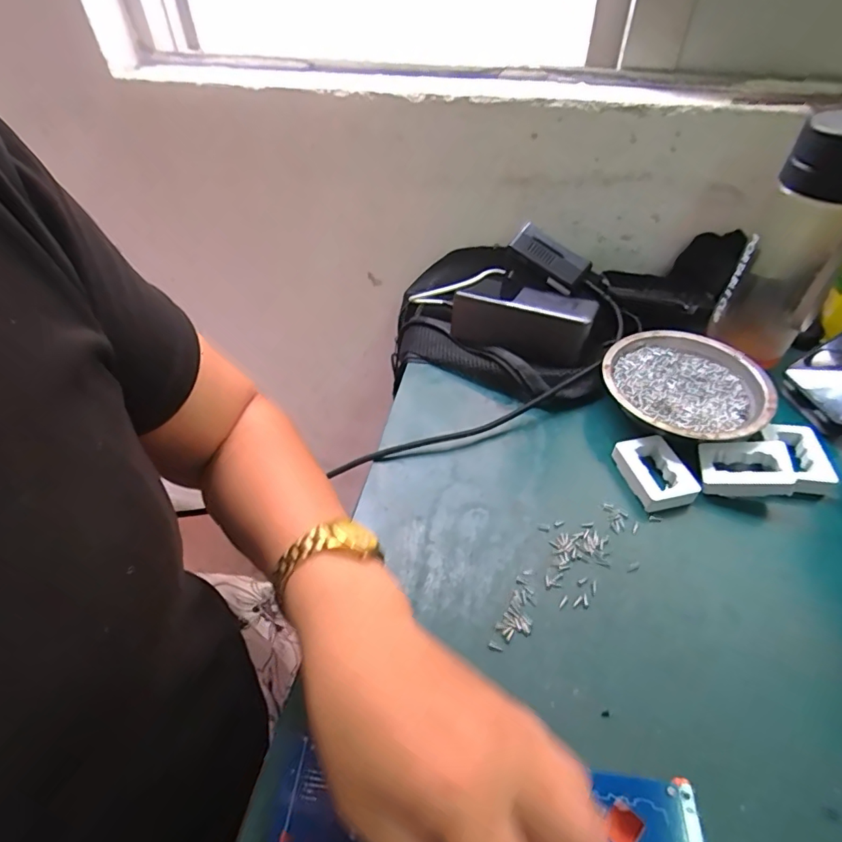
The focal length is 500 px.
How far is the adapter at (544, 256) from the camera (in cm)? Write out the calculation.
Edge pixels: (515, 235), (581, 279)
Real size ≈ 7.5 cm
Apparent size = √((581 − 515)² + (279 − 235)²) = 79 px
Distance = focal length × real size / apparent size = 500 × 7.5 / 79 = 47.5 cm
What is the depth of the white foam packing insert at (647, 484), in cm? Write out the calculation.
Edge pixels: (631, 439), (678, 507)
Real size ≈ 6.3 cm
Apparent size = √((678 − 631)² + (507 − 439)²) = 83 px
Distance = focal length × real size / apparent size = 500 × 6.3 / 83 = 38.0 cm
